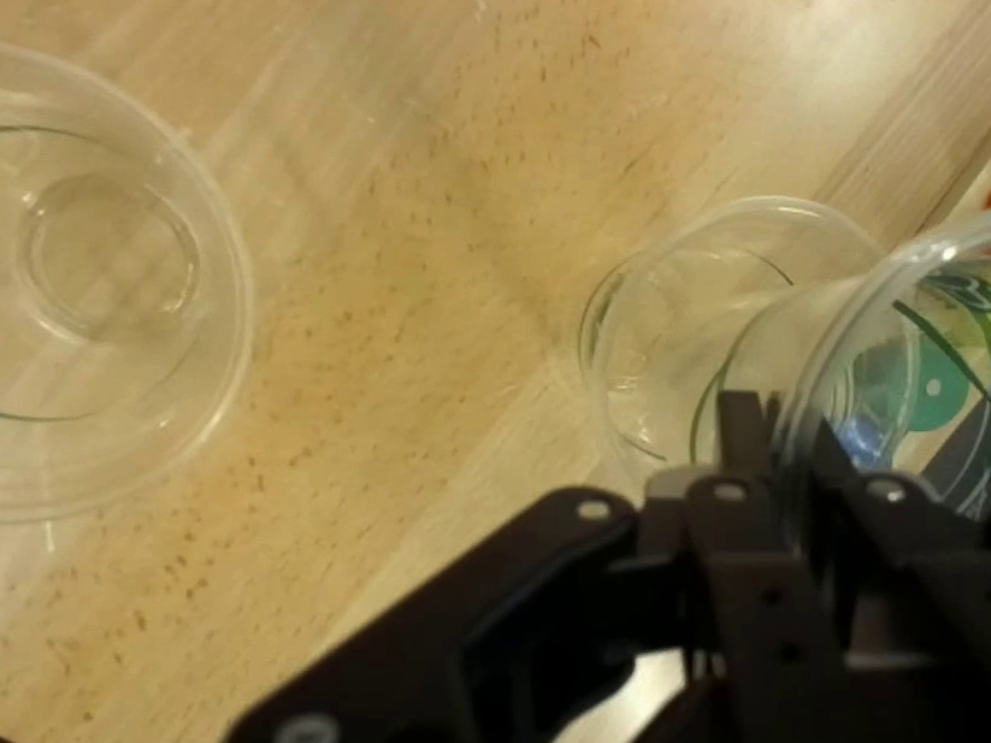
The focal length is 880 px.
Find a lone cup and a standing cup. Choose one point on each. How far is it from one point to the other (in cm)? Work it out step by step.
Lone cup: pixel (46, 282), depth ≈ 26.5 cm
Standing cup: pixel (660, 349), depth ≈ 32.3 cm
Gap across the image ≈ 18.7 cm
Depth gap = 32.3 - 26.5 = 5.8 cm
Total distance = √(gap across the image² + depth gap²) = √(18.7² + 5.8²) = 19.6 cm
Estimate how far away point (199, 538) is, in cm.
29.1
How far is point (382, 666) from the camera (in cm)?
9.0
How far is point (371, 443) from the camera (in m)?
0.301
